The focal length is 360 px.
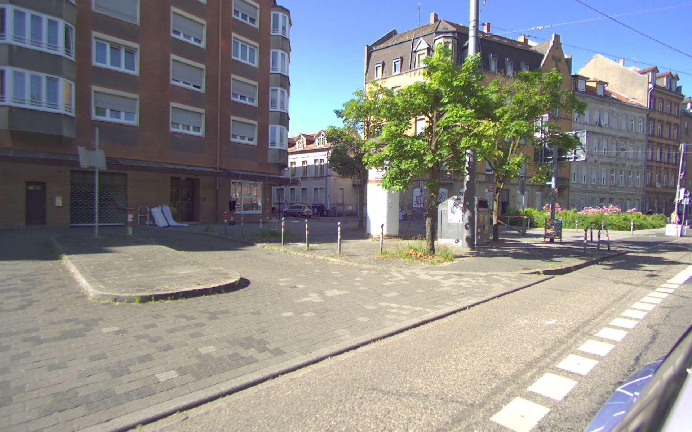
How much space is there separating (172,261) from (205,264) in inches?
36.7

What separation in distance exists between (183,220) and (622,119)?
52.0 metres

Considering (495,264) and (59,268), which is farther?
(495,264)

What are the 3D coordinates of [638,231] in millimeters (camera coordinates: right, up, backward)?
(19997, -1283, -24060)

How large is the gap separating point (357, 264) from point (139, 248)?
6.06 metres

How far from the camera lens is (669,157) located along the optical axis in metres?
49.6

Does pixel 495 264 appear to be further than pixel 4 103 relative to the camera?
No

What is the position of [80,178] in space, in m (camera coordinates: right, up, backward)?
(-13.53, 1.67, -18.58)

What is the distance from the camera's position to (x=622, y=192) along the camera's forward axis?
45520 millimetres

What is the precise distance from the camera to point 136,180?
20.0 metres

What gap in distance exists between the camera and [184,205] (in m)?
22.8

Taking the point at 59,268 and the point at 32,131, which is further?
the point at 32,131

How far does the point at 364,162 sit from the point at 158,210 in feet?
42.9

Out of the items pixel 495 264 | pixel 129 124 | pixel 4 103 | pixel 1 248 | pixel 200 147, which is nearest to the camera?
pixel 495 264

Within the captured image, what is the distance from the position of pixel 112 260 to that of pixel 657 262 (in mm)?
15079

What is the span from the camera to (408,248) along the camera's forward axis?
1052 cm

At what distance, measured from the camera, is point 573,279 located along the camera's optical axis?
26.6ft

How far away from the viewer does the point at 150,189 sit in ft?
67.2

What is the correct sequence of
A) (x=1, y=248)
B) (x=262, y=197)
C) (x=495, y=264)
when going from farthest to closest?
(x=262, y=197) > (x=1, y=248) > (x=495, y=264)

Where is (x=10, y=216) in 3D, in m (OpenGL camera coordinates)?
(-15.36, -0.21, -16.61)

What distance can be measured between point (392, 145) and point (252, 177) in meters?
15.4

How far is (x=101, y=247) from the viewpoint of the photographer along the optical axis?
9821mm

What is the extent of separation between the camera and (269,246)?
12130mm
